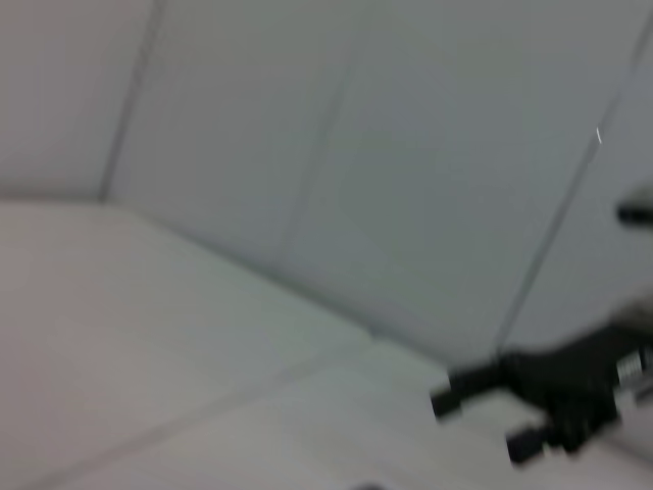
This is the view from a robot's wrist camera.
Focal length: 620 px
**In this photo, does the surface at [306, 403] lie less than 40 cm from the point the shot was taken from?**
no

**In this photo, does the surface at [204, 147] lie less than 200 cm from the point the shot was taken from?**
yes

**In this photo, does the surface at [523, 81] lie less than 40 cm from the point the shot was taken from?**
no

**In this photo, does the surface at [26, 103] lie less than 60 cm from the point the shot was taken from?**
no

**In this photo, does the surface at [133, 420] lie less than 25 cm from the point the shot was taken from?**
no

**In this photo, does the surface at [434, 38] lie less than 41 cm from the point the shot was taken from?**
no

